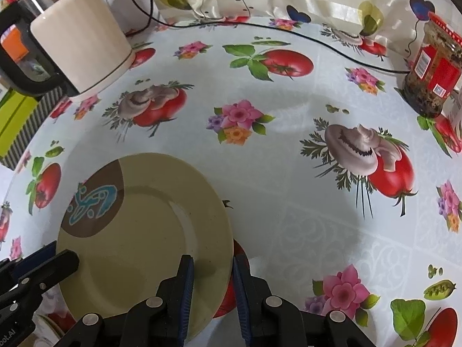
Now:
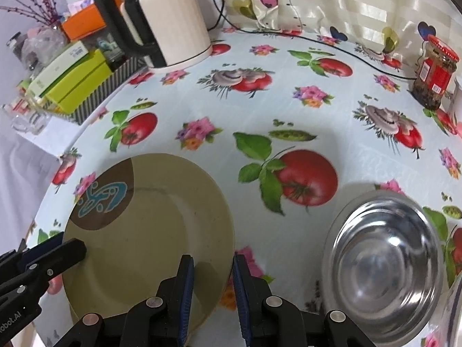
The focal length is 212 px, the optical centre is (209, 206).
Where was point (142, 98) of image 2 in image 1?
[55, 141]
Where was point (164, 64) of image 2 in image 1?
[76, 92]
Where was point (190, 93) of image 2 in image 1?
[93, 133]
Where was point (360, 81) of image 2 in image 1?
[324, 81]
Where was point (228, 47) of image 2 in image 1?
[153, 52]
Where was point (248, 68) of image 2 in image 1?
[162, 83]
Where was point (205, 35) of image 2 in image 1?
[120, 45]
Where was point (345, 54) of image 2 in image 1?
[306, 41]
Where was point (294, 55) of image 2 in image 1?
[230, 52]
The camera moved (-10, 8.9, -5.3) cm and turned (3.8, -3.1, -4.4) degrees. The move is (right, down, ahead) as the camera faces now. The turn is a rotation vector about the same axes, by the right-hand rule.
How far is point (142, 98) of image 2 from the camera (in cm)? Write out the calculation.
In image 1: (55, 141)
Lens distortion: too large to triangulate
Depth by eye ≈ 32.8 cm
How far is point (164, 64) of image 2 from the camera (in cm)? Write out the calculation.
In image 1: (76, 92)
Lens distortion: too large to triangulate
Depth by eye ≈ 32.9 cm
